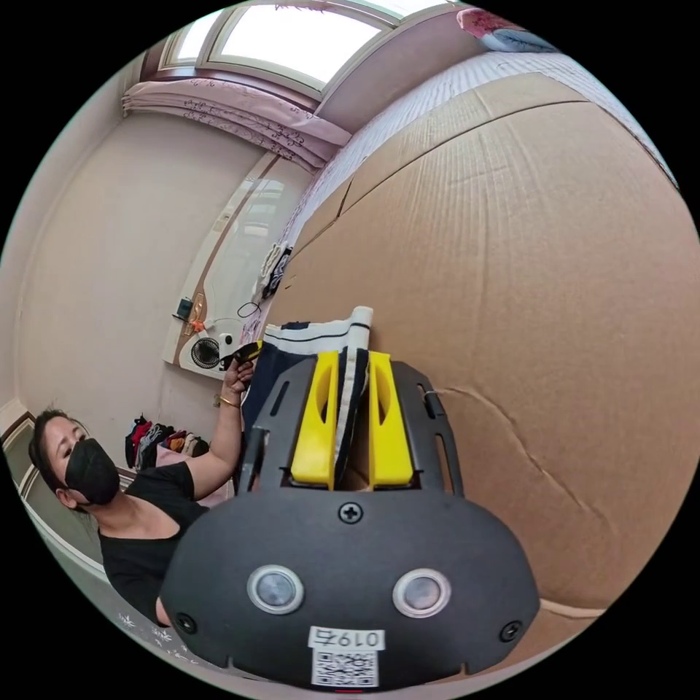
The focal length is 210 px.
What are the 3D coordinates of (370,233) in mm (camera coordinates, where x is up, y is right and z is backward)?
(223, 35, -341)

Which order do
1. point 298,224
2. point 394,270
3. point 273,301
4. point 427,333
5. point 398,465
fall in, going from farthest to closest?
point 298,224 > point 273,301 > point 394,270 > point 427,333 > point 398,465

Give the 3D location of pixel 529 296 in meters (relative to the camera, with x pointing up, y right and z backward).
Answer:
(0.040, 0.122, -0.107)

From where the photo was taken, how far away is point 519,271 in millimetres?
115

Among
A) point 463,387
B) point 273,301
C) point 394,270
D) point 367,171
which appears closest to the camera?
point 463,387

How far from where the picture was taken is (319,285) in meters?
0.477

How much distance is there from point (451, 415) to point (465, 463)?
0.121 feet

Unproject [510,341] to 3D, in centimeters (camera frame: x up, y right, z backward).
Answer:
(0.8, 10.7, -11.4)

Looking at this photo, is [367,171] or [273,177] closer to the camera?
[367,171]

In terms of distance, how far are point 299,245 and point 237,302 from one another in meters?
0.823

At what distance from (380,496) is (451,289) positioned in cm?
17.8

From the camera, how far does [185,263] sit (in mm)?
1275

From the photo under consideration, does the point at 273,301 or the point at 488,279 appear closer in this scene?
the point at 488,279

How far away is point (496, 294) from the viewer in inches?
5.10

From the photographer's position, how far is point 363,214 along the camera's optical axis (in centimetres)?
40.0

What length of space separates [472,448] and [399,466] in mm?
88

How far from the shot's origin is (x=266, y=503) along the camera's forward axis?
1.73 inches

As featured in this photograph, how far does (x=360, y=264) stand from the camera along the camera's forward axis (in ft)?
1.106

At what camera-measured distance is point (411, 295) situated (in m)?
0.214

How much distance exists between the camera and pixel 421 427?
7.4 centimetres

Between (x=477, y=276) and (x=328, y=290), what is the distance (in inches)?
12.61

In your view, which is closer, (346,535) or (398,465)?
(346,535)

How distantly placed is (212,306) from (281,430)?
5.563 ft
